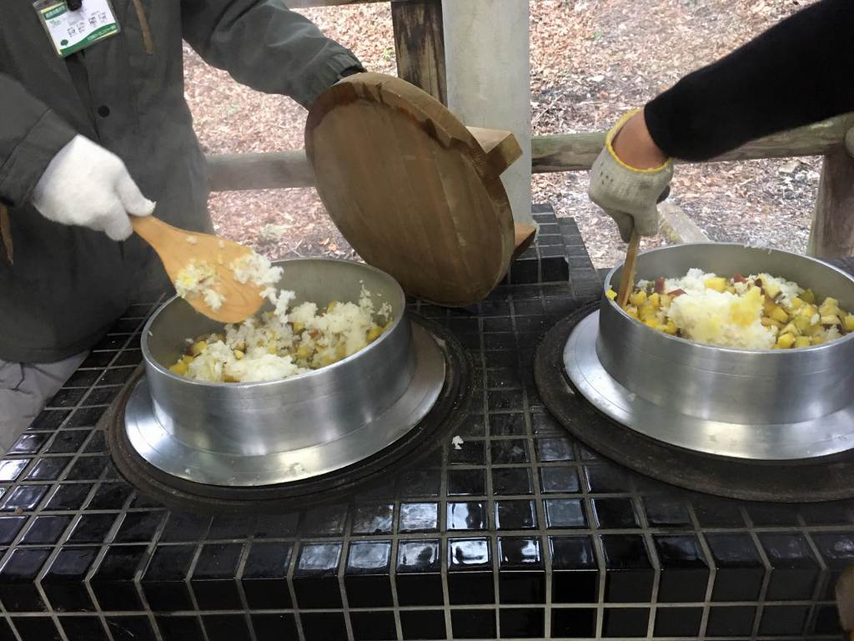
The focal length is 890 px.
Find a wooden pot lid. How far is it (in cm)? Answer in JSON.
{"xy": [415, 186], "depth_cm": 113.4}
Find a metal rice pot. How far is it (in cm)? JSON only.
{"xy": [293, 396], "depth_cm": 100.5}
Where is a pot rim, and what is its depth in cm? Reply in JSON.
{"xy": [288, 380], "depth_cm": 99.3}
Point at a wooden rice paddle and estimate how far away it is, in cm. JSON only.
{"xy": [209, 254], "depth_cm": 110.6}
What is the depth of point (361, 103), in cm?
109.9
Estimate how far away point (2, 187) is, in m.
1.004
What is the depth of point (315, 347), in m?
1.177
